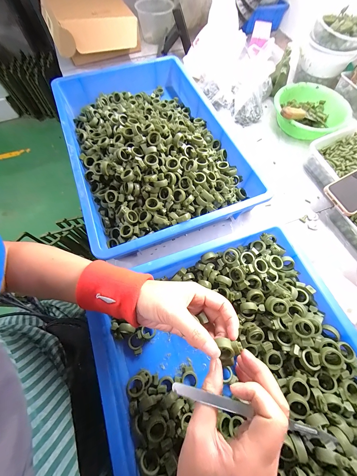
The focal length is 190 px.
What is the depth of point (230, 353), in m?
0.200
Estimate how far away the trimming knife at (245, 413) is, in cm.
17.1
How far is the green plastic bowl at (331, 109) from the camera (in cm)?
53.8
